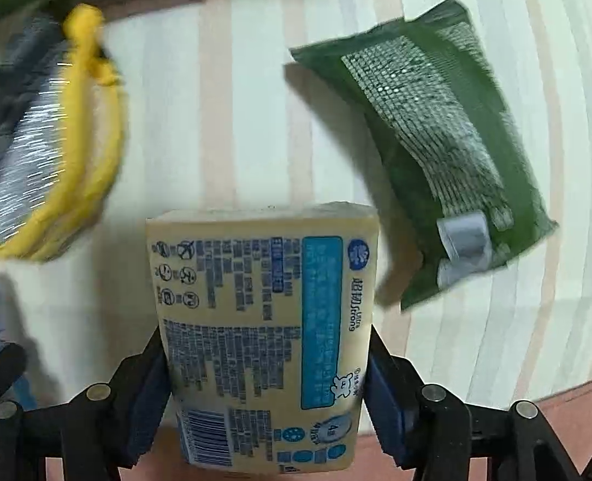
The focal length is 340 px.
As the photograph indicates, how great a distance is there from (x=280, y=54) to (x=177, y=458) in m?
0.23

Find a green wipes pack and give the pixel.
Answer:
(432, 142)

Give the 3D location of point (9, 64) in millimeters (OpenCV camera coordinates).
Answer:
(-145, -92, 108)

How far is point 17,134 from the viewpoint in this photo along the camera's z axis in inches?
4.58

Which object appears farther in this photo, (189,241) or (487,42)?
(487,42)

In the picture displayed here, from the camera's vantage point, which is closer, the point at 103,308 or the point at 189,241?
the point at 189,241

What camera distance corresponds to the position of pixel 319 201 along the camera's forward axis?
14.6 centimetres

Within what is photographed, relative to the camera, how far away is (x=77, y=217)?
0.14 metres

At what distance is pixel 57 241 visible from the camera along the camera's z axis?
14.0cm

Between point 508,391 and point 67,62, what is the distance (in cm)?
30.0

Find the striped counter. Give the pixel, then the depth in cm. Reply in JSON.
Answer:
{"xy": [323, 87], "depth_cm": 13.7}

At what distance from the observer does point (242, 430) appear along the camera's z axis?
0.304 feet

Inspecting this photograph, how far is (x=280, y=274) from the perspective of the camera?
0.08 metres

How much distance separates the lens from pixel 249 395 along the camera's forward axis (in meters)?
0.09

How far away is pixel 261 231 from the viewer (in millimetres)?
80

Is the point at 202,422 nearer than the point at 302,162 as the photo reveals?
Yes

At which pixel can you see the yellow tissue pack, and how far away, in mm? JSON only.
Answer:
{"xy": [268, 333], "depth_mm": 85}

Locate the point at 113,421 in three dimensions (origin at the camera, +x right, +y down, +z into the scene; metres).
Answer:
(-0.042, 0.043, 0.063)

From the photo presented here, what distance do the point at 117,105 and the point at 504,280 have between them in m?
0.21

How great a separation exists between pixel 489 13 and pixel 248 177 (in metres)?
0.16
